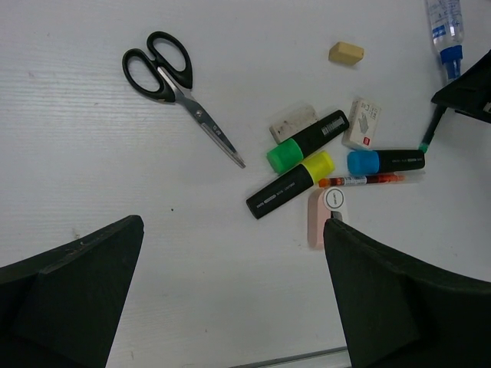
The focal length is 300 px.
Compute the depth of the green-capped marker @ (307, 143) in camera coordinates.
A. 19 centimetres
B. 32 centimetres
B. 32 centimetres
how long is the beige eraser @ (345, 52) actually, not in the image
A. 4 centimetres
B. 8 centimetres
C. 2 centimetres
A. 4 centimetres
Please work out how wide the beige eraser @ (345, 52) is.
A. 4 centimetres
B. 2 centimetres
B. 2 centimetres
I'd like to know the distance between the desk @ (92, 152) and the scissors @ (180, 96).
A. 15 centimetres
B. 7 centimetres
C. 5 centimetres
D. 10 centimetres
D. 10 centimetres
